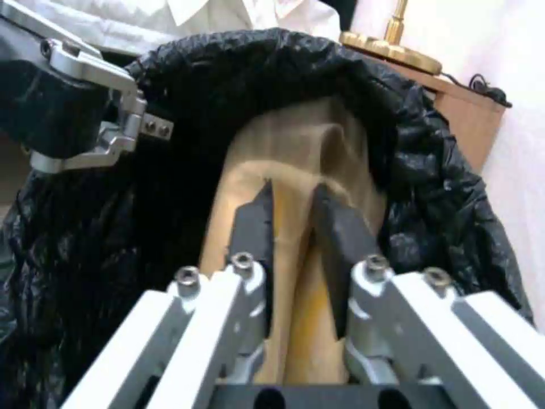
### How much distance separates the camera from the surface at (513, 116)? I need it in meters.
About 0.624 m

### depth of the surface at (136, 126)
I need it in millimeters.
About 155 mm

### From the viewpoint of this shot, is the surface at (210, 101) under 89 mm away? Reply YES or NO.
NO

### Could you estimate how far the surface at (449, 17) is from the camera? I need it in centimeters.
About 71.9 cm

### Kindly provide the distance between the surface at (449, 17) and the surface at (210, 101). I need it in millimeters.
About 801 mm

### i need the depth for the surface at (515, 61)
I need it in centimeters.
About 61.8 cm

